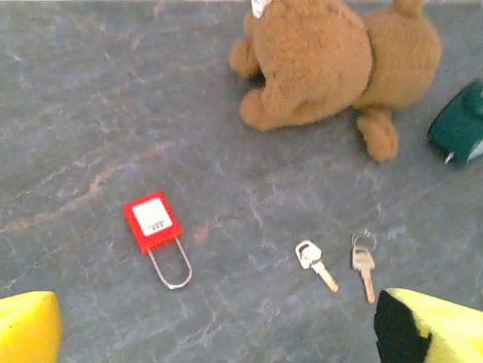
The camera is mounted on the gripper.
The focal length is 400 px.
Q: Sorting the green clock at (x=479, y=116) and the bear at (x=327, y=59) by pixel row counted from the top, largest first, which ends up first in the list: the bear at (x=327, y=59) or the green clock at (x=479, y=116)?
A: The green clock.
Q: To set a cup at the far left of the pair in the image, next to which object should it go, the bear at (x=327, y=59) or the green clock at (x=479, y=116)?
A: The bear.
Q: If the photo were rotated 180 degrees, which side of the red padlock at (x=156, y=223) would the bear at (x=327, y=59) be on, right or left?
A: Left.
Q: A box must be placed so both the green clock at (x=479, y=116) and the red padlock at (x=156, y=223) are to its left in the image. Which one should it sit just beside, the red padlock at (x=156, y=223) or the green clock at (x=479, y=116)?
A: The green clock.
